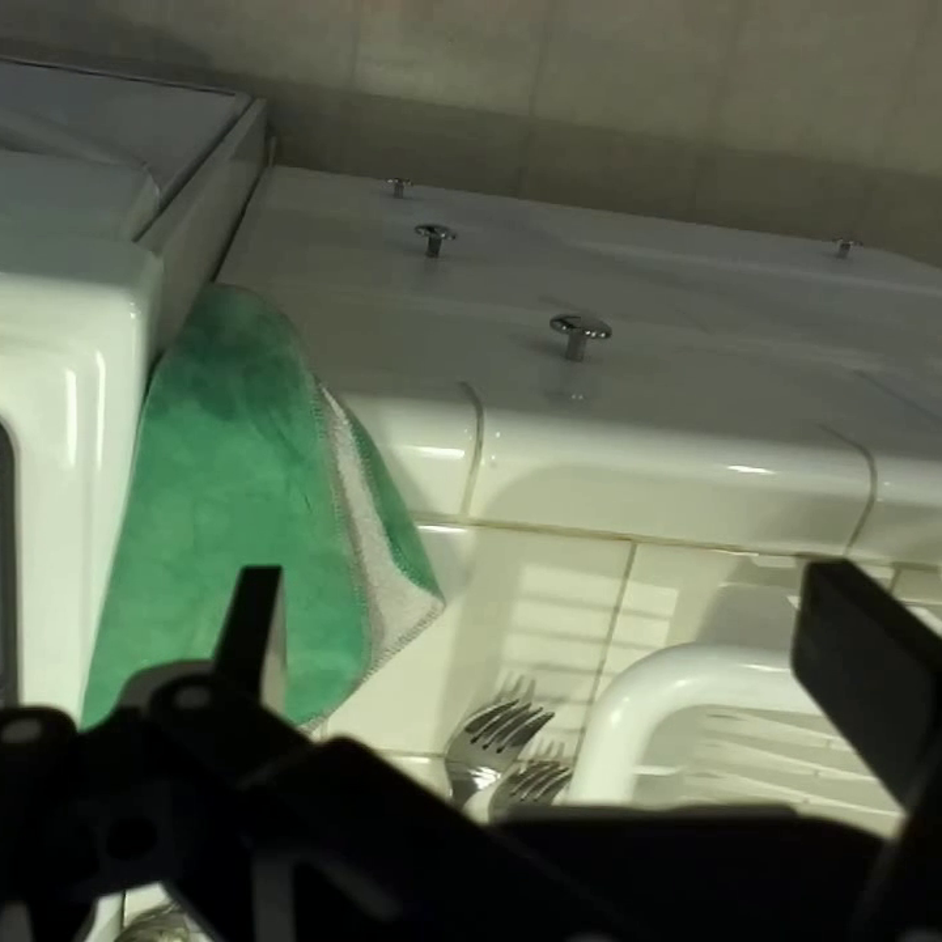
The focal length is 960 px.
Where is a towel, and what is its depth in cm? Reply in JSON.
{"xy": [259, 486], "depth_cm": 34.3}
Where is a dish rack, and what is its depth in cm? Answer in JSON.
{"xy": [660, 760], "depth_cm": 27.6}
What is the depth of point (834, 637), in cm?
14.9
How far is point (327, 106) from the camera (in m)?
1.148
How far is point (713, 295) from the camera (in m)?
0.683
